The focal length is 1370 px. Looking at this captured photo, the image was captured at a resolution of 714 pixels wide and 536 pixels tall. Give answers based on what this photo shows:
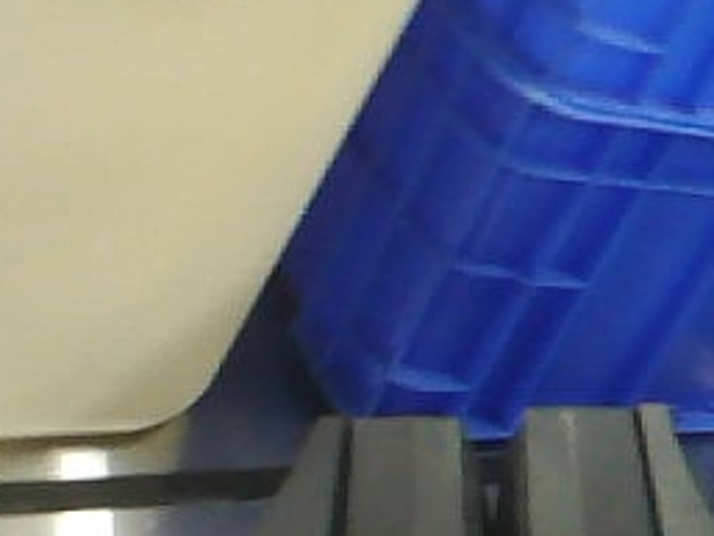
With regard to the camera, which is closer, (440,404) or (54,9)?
(54,9)

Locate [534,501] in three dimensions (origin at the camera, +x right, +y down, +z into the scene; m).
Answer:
(0.013, 0.017, 0.099)

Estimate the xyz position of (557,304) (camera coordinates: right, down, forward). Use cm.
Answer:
(7.5, 1.4, 51.4)

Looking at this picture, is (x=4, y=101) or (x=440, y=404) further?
(x=440, y=404)

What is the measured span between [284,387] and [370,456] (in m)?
0.461

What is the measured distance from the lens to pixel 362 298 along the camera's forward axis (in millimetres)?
527

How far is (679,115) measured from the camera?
18.49 inches

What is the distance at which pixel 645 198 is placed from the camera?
1.609ft

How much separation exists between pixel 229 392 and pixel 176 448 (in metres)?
0.044

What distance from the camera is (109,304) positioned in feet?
1.436

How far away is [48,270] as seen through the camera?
0.417 m

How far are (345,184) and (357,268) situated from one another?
0.110 feet

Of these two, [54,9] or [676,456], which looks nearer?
[676,456]

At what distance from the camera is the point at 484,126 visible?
0.468 m

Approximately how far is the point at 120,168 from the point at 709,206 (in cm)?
23.3

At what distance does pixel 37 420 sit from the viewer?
1.515 ft

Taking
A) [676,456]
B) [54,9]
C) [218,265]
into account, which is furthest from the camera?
[218,265]

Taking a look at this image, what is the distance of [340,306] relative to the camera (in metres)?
0.537

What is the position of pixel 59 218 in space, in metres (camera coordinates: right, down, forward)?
(-0.085, -0.015, 0.405)

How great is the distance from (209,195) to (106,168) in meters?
0.037

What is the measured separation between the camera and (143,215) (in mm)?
417

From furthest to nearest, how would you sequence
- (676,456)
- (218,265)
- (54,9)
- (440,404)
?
(440,404), (218,265), (54,9), (676,456)

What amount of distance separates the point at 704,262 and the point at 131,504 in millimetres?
235
